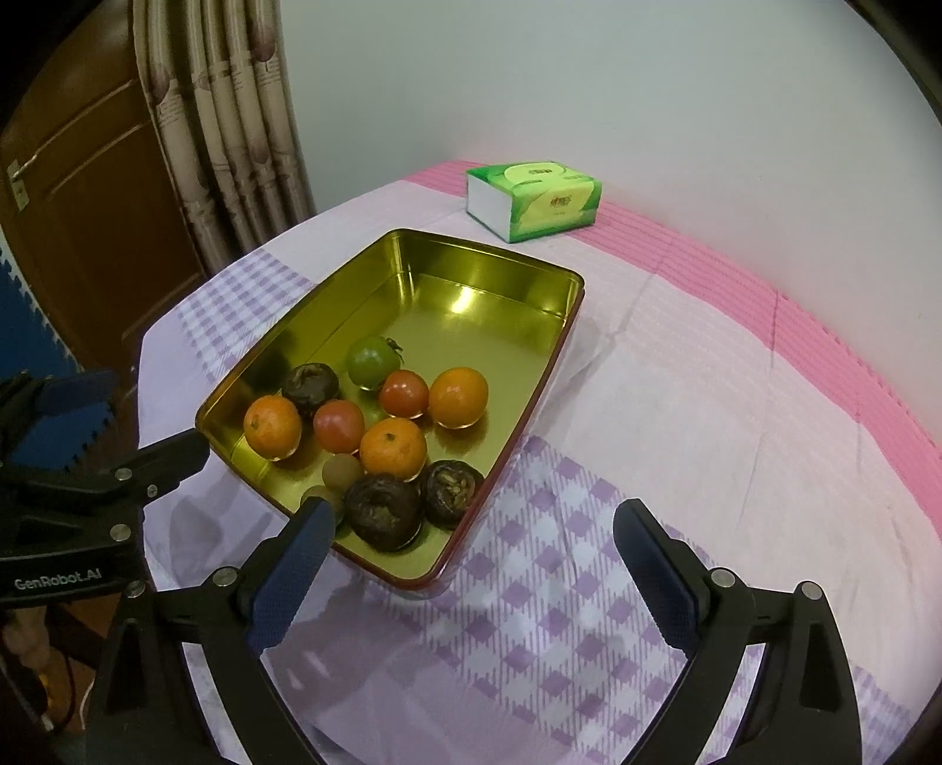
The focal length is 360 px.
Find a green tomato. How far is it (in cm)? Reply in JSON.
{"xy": [374, 359], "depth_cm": 22.4}
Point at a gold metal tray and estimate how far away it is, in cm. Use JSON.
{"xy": [495, 312], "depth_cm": 29.0}
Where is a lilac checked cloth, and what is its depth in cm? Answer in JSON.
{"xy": [544, 625], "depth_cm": 15.8}
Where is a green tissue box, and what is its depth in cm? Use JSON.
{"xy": [524, 200], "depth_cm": 32.5}
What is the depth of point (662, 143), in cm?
33.4
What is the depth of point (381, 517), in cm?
17.0
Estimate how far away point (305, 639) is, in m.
0.149
